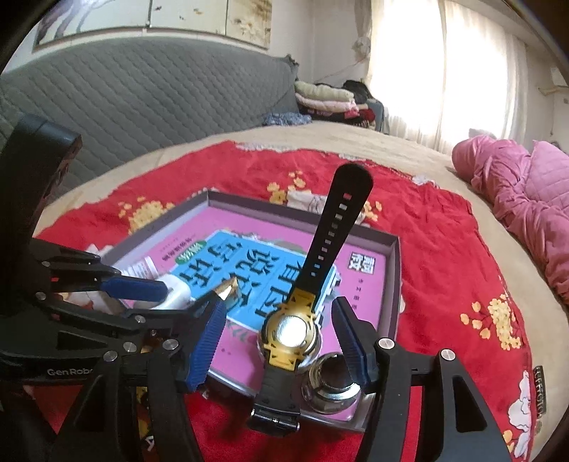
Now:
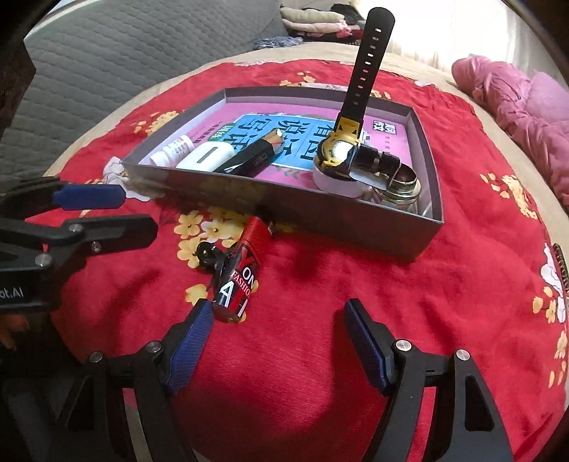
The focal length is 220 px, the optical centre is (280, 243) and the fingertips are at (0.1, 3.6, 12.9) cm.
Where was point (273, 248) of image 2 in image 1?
[206, 409]
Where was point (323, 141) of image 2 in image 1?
[270, 315]
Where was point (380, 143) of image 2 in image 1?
[350, 288]
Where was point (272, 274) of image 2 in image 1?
[200, 431]
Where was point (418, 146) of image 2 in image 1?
[391, 295]
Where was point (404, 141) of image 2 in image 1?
[379, 284]
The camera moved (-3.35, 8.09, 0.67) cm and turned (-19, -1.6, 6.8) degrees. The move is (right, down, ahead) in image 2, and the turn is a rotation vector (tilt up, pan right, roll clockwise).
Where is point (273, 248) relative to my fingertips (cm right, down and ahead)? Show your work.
Same point in image 1: (206, 409)
Lens distortion: too large to triangulate
Depth by eye ≈ 15.5 cm
Right of the camera = (x - centre x) × depth / focal length = (273 - 280) × 15.5 / 220 = -0.5 cm
Down from the camera = (y - centre y) × depth / focal length = (248 - 243) × 15.5 / 220 = 0.4 cm
From the fingertips = (right, down, depth) - fingertips = (-0.5, 0.4, 15.5) - (0.1, 3.6, 12.9) = (-0.6, -3.2, 2.6) cm
Between the fingers? no
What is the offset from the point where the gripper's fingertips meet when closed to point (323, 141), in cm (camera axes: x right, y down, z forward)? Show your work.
Same point in image 1: (270, 315)
Lens distortion: too large to triangulate
Depth by eye ≈ 16.0 cm
Right of the camera ≈ 3.4 cm
Down from the camera ≈ -8.2 cm
From the fingertips = (right, down, depth) - fingertips = (3.4, -8.2, 16.0) - (0.1, 3.6, 12.9) = (3.3, -11.8, 3.1) cm
Between the fingers? no
